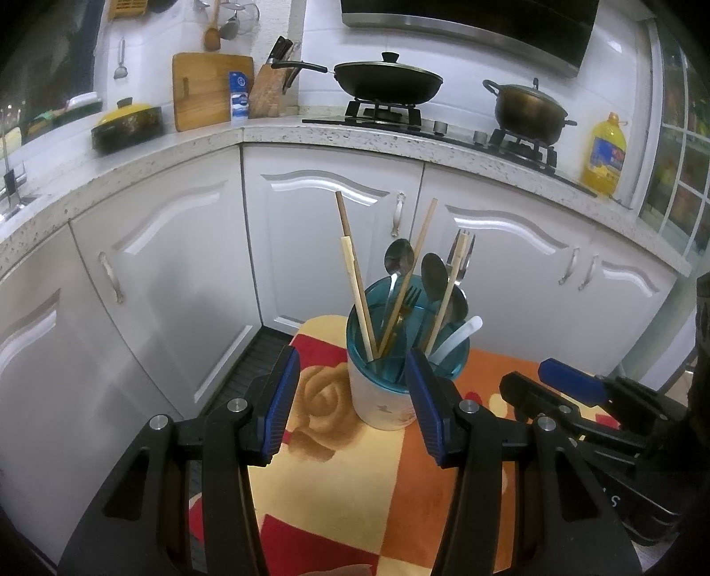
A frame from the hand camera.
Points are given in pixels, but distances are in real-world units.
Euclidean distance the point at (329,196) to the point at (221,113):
58.3 centimetres
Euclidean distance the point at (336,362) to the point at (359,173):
40.7 centimetres
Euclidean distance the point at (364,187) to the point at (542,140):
55.2 centimetres
